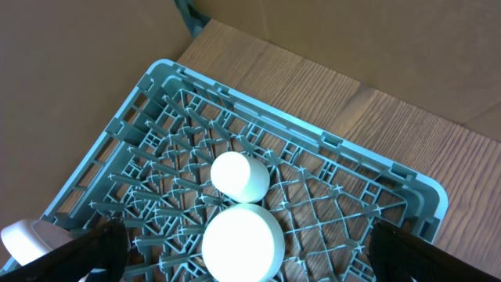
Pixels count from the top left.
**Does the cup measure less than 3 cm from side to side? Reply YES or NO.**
NO.

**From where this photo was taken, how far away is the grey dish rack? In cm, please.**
Approximately 39.1 cm.

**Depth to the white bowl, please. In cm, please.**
Approximately 33.7 cm.

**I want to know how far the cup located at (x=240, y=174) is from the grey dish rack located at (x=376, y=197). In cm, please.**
Approximately 21.8 cm.

